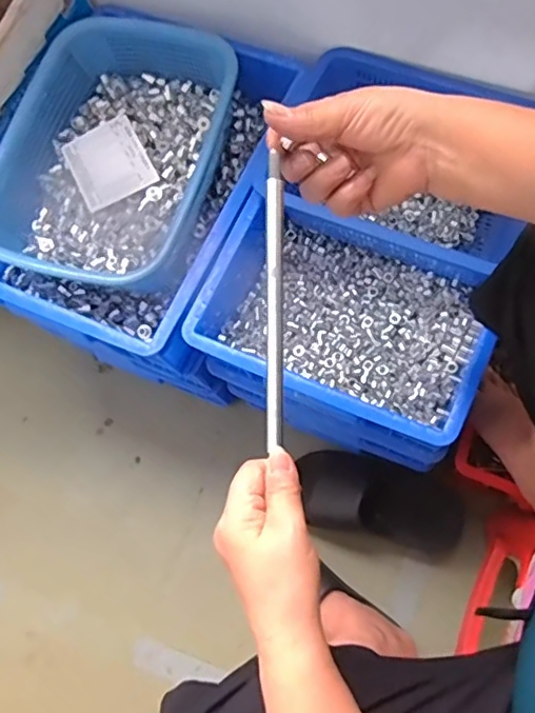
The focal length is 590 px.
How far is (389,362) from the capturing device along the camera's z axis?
663mm

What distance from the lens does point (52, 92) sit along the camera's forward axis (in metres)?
0.78

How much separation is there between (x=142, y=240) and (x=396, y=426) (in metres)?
0.37

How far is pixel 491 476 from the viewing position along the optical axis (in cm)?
68.8

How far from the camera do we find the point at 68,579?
897 mm

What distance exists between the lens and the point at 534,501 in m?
0.65

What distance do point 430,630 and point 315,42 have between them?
2.615ft

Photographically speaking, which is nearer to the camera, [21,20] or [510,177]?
[510,177]

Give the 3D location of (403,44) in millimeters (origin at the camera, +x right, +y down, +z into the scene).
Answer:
(171, -381, 703)

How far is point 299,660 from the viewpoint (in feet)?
1.17

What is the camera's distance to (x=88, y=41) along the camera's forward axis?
771 mm

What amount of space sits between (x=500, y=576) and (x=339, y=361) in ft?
1.09

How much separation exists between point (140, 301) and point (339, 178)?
0.39m

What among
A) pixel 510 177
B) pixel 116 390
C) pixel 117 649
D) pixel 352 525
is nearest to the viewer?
pixel 510 177

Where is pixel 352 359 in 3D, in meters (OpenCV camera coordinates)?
(0.103, 0.004, 0.673)

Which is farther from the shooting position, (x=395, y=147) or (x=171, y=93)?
(x=171, y=93)

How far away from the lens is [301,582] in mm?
370

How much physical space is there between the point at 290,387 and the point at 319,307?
153 millimetres

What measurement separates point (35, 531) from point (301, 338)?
523mm

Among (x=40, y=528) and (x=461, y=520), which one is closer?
(x=461, y=520)

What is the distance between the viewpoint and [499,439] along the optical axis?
664 millimetres

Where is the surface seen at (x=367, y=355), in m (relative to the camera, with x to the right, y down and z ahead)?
(0.120, -0.001, 0.672)

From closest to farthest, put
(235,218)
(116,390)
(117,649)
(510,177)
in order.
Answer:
(510,177) < (235,218) < (117,649) < (116,390)
